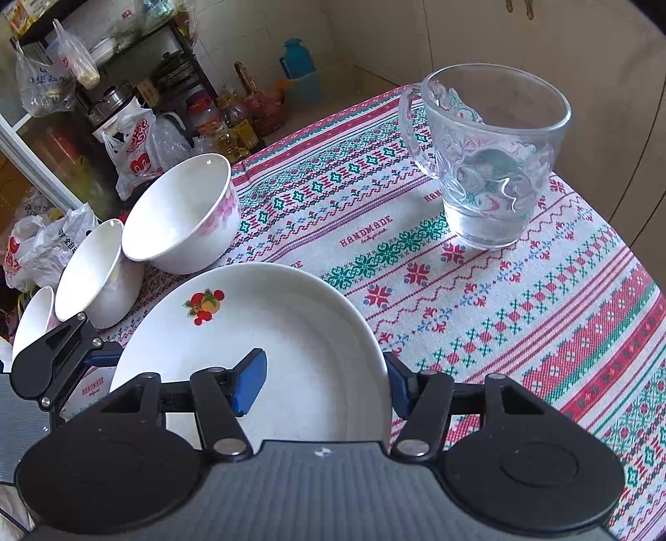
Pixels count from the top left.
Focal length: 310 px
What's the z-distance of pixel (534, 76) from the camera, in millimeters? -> 113mm
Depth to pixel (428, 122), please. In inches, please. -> 5.3in
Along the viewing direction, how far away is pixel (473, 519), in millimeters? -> 36mm
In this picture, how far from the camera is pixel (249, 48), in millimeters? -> 1196mm
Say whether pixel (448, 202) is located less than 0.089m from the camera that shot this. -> nope
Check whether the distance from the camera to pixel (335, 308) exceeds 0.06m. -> yep
